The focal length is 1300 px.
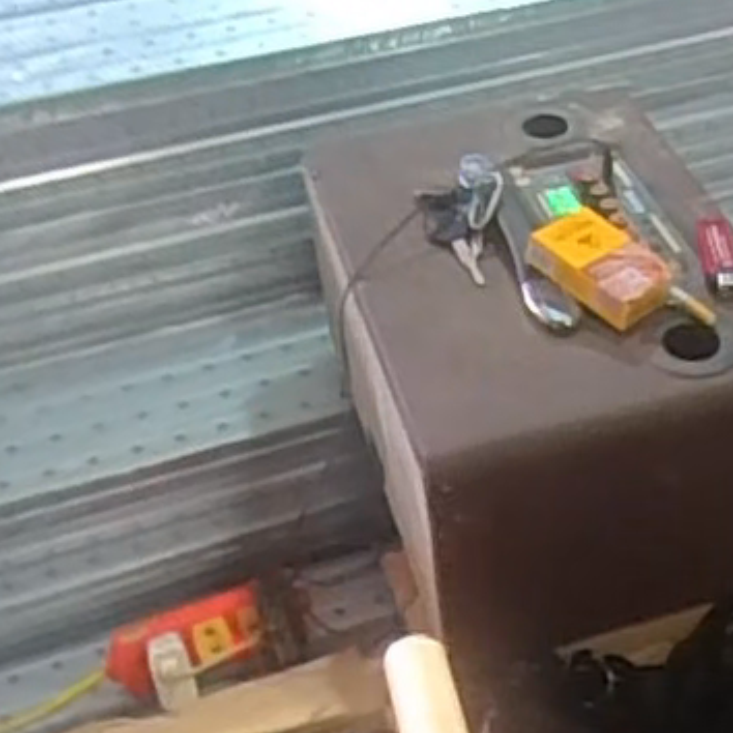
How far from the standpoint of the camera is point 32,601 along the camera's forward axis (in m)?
1.162

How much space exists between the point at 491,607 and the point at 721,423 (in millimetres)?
193

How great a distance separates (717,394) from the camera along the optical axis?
2.607 ft

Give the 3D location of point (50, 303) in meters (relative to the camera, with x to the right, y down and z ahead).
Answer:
(-0.271, -0.055, 1.186)

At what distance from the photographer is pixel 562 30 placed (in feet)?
3.964

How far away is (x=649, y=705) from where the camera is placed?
35.83 inches

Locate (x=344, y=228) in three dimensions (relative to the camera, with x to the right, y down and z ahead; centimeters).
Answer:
(-1.4, -9.7, 92.5)

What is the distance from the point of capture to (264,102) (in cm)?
115.0

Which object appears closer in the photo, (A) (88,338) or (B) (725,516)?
(B) (725,516)

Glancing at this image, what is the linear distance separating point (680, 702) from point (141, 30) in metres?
0.727

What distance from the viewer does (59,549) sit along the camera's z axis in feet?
3.765

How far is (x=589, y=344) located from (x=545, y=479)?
9.2cm

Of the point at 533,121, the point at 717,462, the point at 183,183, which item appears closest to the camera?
the point at 717,462

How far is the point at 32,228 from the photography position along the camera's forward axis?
3.776 feet

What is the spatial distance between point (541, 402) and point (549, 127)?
1.098ft

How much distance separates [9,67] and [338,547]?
50.2 cm

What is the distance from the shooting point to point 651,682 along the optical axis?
3.020 feet

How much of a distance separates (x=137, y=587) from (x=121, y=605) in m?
0.024

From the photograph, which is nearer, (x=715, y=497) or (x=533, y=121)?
(x=715, y=497)

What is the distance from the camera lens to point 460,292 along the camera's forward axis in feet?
2.890

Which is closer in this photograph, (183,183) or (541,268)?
(541,268)

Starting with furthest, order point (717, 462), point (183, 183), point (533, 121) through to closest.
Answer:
point (183, 183) > point (533, 121) > point (717, 462)

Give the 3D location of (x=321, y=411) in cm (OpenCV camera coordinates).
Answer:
(-3.6, 3.8, 113.1)
